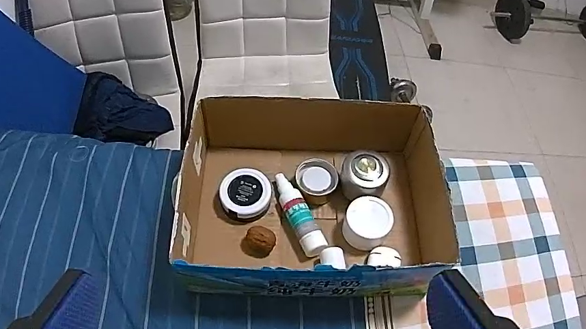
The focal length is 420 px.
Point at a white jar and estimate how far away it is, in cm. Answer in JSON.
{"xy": [369, 221], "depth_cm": 52.7}
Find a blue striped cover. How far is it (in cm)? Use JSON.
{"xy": [19, 235], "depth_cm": 53.6}
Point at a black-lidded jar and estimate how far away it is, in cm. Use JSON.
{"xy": [242, 192], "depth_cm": 56.9}
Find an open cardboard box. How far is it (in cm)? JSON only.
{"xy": [436, 187], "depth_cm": 51.0}
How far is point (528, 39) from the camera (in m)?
2.05
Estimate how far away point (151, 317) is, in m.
0.48
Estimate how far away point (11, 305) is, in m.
0.47
